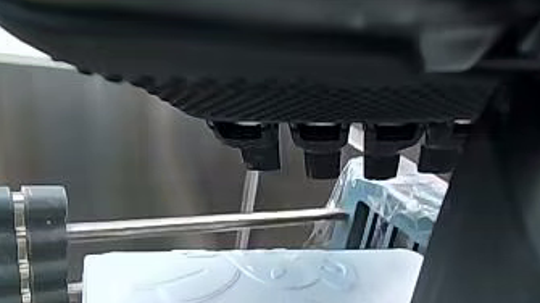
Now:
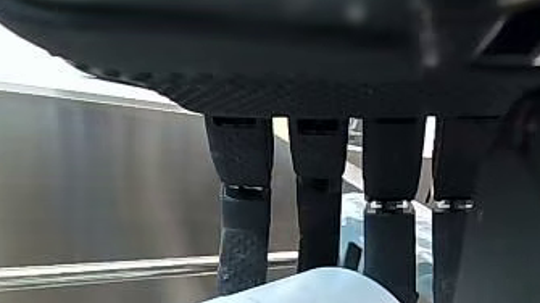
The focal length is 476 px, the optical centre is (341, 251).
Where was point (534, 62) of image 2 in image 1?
on the gripper
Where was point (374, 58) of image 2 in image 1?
on the gripper
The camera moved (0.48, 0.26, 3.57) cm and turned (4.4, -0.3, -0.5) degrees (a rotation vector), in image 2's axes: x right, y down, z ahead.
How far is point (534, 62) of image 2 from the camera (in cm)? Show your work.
Same point in image 1: it moves with the camera, so can't triangulate
Depth ≈ 5.1 cm
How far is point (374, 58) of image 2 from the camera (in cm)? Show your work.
Same point in image 1: it moves with the camera, so can't triangulate
Depth ≈ 5.2 cm
